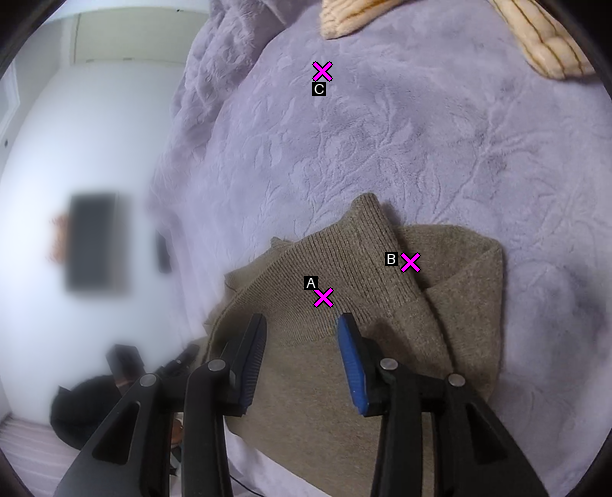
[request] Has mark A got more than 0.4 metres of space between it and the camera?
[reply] No.
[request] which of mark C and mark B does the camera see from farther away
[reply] mark C
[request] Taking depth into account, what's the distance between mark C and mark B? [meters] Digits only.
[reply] 0.214
